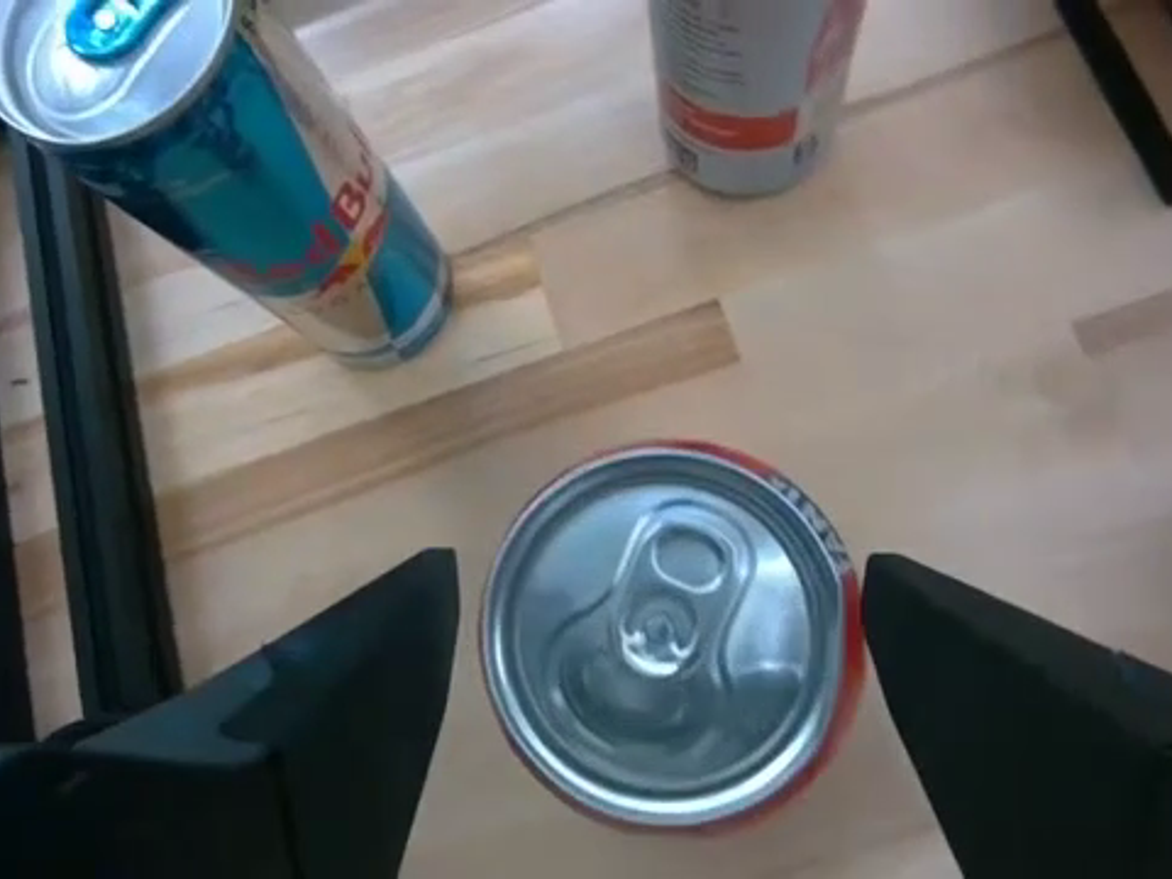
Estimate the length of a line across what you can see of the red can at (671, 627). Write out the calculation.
True size ~ 5.8 cm
Opposite edges: (658, 442), (686, 827)
Size in pixels = sqrt((686 - 658)**2 + (827 - 442)**2) = 386 px
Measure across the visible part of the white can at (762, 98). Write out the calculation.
True size ~ 5.2 cm
Opposite edges: (658, 98), (841, 98)
Size in pixels = 841 - 658 = 183 px
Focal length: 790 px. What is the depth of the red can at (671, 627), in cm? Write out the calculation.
Distance = focal length * true size / size in pixels = 790 * 5.8 / 386 = 11.9 cm
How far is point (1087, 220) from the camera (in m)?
0.243
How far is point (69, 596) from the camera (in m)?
0.244
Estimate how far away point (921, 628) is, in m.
0.091
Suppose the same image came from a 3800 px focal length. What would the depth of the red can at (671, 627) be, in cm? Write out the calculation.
Distance = focal length * true size / size in pixels = 3800 * 5.8 / 386 = 57.1 cm
